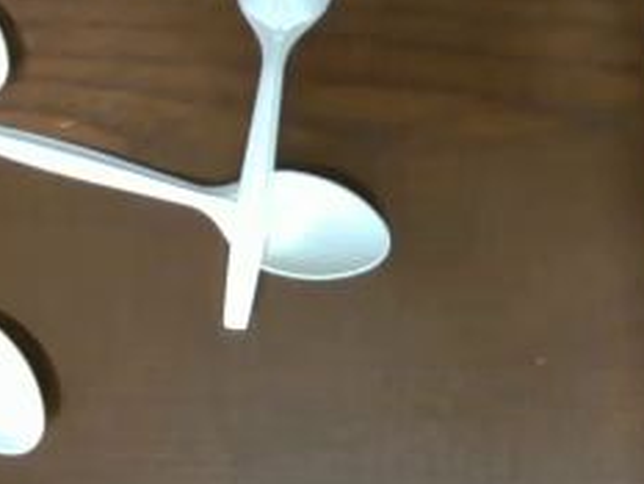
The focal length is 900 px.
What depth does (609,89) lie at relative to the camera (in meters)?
0.33

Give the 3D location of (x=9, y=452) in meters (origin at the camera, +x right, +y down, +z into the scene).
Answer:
(-0.110, 0.074, 0.310)

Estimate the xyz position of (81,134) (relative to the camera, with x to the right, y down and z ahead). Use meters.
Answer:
(-0.089, -0.039, 0.340)

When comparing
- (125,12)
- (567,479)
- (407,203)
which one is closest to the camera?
(567,479)

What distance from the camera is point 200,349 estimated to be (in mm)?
322

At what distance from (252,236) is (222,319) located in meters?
0.03

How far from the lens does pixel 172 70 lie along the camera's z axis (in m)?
0.34

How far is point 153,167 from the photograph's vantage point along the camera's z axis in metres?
0.34

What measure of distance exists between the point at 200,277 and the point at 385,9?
4.71 inches

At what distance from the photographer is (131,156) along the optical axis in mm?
337

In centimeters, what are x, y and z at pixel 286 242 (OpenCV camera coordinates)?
(-1.3, 0.1, 31.7)

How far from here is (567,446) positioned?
0.31 meters

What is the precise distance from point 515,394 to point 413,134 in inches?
3.94

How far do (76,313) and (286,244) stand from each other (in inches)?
3.23

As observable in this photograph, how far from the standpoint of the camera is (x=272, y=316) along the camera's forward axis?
1.058 feet

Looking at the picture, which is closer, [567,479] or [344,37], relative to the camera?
[567,479]

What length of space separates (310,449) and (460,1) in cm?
17.2

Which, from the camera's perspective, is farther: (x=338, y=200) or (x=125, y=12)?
(x=125, y=12)

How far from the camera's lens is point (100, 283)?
0.33 metres

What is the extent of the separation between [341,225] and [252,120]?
52 millimetres

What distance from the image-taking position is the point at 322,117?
0.33m

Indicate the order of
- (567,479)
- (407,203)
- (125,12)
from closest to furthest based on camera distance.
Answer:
(567,479)
(407,203)
(125,12)
